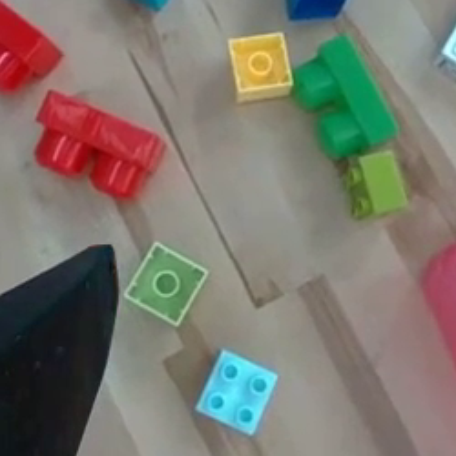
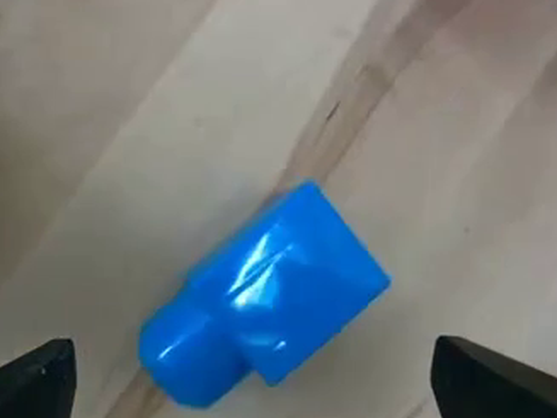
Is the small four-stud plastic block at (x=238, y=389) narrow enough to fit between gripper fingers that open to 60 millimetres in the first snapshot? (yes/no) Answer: yes
